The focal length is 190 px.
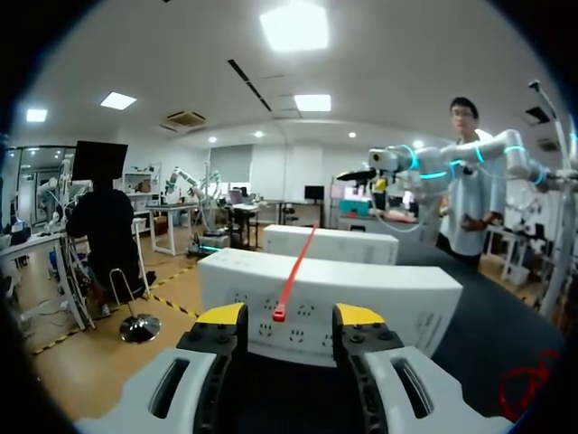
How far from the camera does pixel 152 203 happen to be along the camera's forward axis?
3.693 metres

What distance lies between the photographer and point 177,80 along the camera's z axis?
5.837 ft

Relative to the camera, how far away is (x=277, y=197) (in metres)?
5.549

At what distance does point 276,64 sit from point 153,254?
325.5cm

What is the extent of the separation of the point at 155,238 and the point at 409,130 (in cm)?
590.7

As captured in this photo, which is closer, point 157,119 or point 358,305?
point 358,305

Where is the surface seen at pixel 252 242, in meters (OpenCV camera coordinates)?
(-0.762, 0.359, 3.532)

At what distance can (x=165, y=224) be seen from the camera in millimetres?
3964

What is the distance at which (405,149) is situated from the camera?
565 millimetres

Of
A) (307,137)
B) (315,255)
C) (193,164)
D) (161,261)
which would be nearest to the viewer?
(315,255)

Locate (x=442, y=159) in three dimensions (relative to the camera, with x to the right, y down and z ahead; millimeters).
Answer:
(517, -222, 488)

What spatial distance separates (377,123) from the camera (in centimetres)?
336.2

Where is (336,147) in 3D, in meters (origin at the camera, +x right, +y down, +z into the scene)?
(1.199, -2.095, 4.919)

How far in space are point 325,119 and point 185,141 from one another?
12.616ft

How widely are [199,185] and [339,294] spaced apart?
9.137 ft

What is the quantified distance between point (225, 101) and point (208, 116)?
0.782 meters

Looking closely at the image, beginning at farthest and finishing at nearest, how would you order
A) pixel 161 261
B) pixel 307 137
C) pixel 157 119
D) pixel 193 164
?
pixel 193 164
pixel 307 137
pixel 157 119
pixel 161 261

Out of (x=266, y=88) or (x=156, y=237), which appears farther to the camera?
(x=156, y=237)

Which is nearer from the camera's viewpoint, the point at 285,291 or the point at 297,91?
the point at 285,291

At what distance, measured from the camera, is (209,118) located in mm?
3402

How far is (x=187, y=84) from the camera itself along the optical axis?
1.945m

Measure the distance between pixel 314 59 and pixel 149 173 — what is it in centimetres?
414.3

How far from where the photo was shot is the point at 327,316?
0.524 ft
